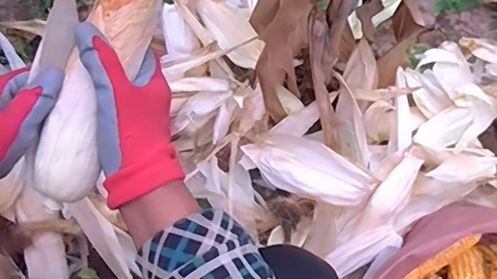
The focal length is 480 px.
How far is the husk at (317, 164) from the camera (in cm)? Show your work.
Edges: (240, 146), (375, 187)
True size ≈ 23.2 cm
Size in the image = √((375 − 240)² + (187 − 146)²) = 141 px
Distance from the camera = focal length × true size / size in the image = 480 × 23.2 / 141 = 79.0 cm
